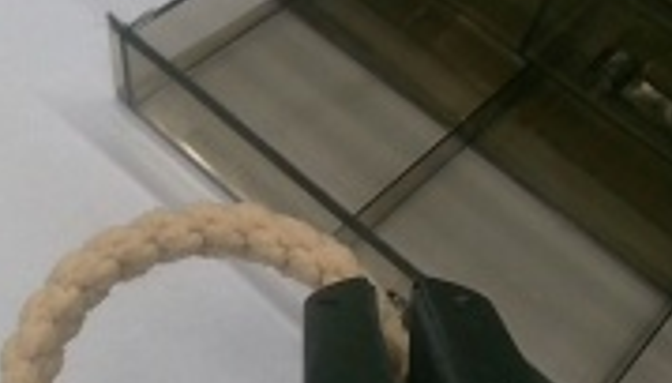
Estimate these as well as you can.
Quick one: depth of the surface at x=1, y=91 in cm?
22.5 cm
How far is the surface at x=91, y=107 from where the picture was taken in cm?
22.7 cm
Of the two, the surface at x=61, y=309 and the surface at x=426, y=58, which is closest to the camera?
the surface at x=61, y=309
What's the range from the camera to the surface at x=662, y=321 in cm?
21.6 cm
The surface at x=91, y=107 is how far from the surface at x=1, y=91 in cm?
2.5 cm
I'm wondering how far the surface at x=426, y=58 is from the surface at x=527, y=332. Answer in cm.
9.5 cm
